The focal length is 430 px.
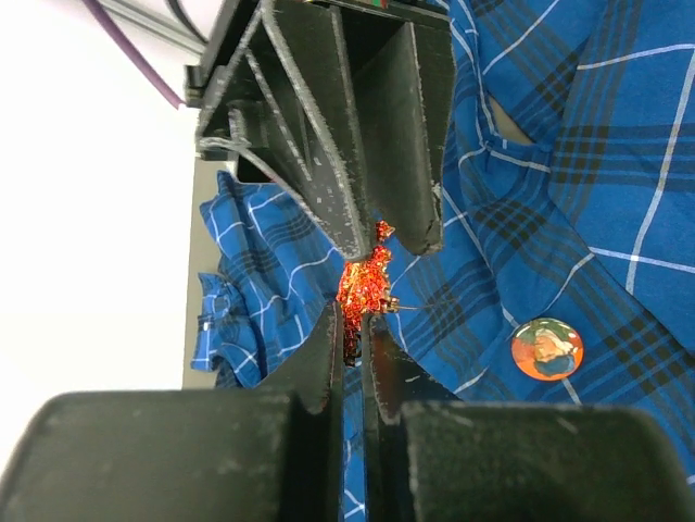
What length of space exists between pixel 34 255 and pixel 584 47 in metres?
0.713

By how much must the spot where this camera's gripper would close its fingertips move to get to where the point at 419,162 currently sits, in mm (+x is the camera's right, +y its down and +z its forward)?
(23, -54, 1)

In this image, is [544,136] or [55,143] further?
[55,143]

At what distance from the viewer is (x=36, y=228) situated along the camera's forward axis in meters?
0.614

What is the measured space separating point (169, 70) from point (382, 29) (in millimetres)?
796

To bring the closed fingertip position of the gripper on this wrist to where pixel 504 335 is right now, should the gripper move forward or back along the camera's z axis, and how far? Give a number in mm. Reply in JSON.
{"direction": "forward", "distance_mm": 123}

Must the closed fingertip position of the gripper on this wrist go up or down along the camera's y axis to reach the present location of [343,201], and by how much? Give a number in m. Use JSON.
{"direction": "up", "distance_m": 0.036}

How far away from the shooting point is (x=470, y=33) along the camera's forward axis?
34.7cm

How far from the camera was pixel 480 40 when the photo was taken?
0.354 m

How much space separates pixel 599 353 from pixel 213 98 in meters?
0.262

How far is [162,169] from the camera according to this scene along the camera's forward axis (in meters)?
0.760

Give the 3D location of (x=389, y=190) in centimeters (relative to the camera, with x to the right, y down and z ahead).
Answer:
(1.4, -2.8, 16.9)

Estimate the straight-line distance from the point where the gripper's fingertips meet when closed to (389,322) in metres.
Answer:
0.241

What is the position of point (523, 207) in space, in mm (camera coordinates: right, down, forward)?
(120, -38, 296)

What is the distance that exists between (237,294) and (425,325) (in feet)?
1.078

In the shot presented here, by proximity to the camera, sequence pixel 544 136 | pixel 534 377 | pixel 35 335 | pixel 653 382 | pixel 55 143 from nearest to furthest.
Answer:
pixel 653 382 → pixel 534 377 → pixel 544 136 → pixel 35 335 → pixel 55 143

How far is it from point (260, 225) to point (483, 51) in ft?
1.044

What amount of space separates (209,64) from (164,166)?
665 mm

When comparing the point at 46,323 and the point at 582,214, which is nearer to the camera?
the point at 582,214

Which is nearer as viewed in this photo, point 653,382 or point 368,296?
point 368,296

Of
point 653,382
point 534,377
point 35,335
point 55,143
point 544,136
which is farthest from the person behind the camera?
point 55,143

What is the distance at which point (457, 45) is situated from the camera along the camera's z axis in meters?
0.348

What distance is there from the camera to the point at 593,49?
0.948 feet

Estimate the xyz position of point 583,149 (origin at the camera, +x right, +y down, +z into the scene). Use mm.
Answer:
(153, -74, 279)

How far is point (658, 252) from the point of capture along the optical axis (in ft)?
0.793

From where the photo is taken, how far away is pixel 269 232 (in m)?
0.520

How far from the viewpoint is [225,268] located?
0.597 metres
